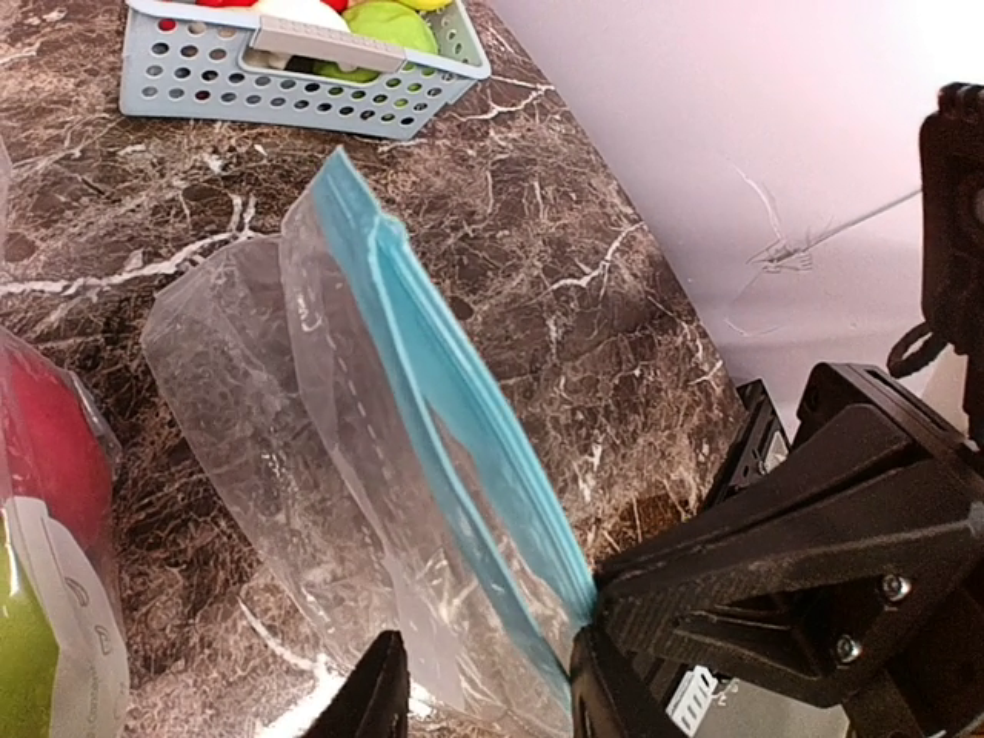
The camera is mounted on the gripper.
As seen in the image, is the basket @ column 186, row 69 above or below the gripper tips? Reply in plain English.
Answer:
The basket @ column 186, row 69 appears above the gripper tips in the image.
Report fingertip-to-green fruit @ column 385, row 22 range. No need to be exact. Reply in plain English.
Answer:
approx 31 centimeters
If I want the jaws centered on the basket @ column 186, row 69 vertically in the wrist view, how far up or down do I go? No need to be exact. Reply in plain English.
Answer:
Approximately 14 centimeters up.
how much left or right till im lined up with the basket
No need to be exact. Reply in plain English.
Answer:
My estimate is 15 centimeters to the left.
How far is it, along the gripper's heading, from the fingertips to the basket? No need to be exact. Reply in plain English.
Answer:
19 centimeters.
